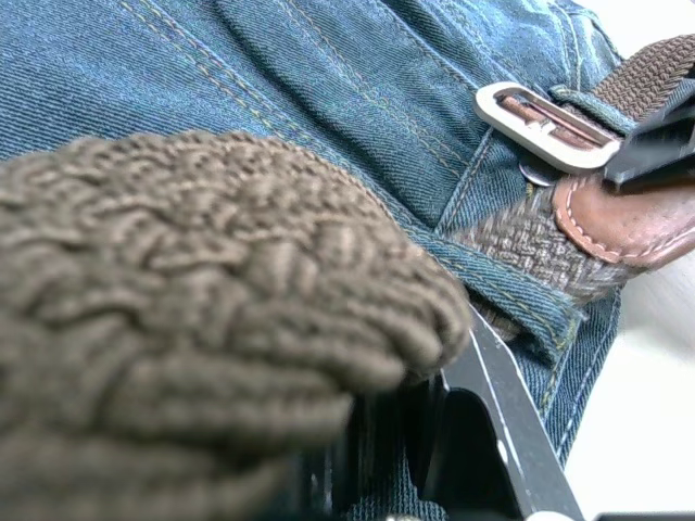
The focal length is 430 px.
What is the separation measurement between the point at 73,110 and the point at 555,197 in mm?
127

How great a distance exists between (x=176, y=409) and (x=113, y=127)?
87 millimetres

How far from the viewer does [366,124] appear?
0.135 m

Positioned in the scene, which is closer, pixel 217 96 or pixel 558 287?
pixel 558 287

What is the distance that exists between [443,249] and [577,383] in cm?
5.8

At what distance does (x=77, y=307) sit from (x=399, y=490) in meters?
0.057

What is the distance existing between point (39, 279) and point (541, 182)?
0.123 meters

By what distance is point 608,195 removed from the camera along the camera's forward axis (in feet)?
0.369

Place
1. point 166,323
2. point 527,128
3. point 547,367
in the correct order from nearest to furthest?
point 166,323, point 547,367, point 527,128

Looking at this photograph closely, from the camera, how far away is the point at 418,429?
6.7 cm

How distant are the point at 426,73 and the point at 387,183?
0.059 m

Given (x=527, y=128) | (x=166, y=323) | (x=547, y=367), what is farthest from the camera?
(x=527, y=128)

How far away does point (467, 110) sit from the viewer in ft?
0.475

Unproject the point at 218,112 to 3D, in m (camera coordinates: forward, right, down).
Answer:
(0.121, -0.036, -0.042)

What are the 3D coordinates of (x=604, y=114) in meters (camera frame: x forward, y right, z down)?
(0.175, 0.108, -0.060)

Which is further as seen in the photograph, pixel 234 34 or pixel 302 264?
pixel 234 34

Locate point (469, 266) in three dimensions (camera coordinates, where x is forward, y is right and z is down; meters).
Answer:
(0.092, 0.027, 0.002)

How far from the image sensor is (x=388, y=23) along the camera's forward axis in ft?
0.541

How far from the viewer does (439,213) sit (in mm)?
120

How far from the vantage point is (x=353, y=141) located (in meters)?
0.129

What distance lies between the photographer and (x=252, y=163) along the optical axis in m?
0.064

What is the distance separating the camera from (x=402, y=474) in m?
0.071

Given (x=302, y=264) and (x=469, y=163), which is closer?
(x=302, y=264)
